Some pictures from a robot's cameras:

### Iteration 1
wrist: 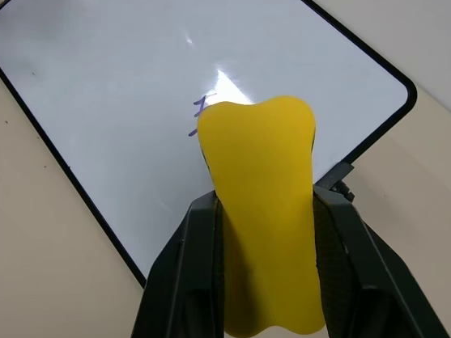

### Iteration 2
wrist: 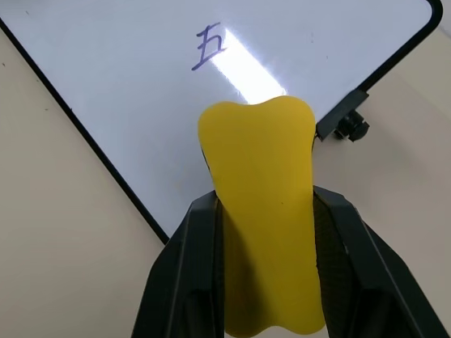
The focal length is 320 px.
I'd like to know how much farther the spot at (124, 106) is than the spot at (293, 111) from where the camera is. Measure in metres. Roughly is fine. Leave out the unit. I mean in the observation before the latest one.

0.13

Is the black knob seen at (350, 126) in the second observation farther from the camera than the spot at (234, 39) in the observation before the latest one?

nope

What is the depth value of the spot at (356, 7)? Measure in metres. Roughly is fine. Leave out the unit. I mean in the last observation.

0.18

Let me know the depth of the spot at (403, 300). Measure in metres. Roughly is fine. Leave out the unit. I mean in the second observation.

0.06

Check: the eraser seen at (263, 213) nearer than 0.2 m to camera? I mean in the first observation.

yep

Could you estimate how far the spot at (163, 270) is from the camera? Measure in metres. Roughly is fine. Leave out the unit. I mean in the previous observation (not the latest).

0.07

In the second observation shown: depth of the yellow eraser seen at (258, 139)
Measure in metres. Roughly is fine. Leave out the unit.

0.09

